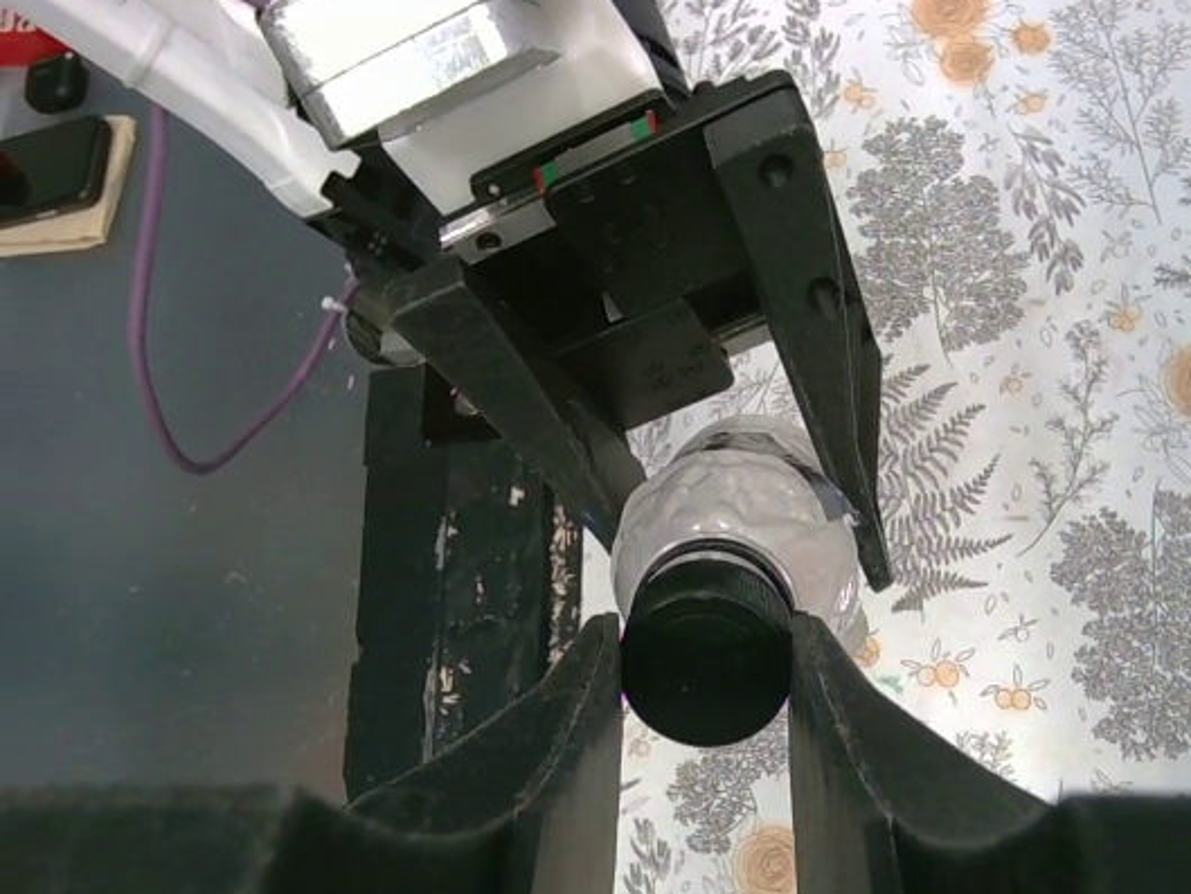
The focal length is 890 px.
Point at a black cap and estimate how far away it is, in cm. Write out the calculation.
Pixel: (708, 629)
Opposite edges: (705, 559), (705, 746)
Size in the image = 746 - 559 = 187 px
Real size ≈ 3.2 cm
Depth = focal length · real size / size in the image = 890 · 3.2 / 187 = 15.2 cm
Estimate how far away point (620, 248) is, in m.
0.21
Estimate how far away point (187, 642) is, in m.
0.56
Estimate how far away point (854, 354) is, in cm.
23.4
